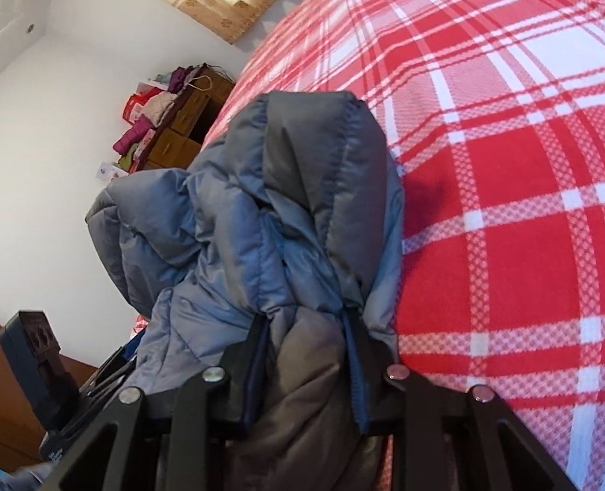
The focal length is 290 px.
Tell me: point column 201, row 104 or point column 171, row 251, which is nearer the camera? The closer one is point column 171, row 251.
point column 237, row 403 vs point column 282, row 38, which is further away Point column 282, row 38 lies farther out.
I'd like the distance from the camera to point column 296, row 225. It's roughly 11.4 cm from the lens.
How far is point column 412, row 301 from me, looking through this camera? Its depth is about 10.3 cm.
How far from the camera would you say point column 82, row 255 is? Maybe 145.2 cm.
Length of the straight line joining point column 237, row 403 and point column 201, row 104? Roughly 201.4 cm in a straight line.
